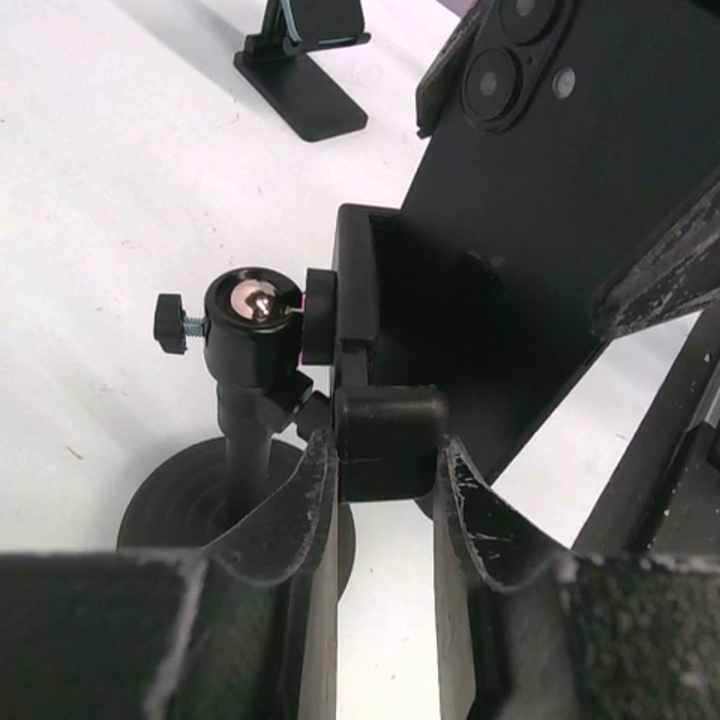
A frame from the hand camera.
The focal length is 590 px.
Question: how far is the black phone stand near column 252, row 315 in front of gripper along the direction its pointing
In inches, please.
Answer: Close to 1.4 in.

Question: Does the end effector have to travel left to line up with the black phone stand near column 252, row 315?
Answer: Yep.

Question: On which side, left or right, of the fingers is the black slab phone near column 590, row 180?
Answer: Looks like right.

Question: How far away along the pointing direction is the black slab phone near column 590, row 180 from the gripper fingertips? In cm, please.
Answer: The black slab phone near column 590, row 180: 3.3 cm.

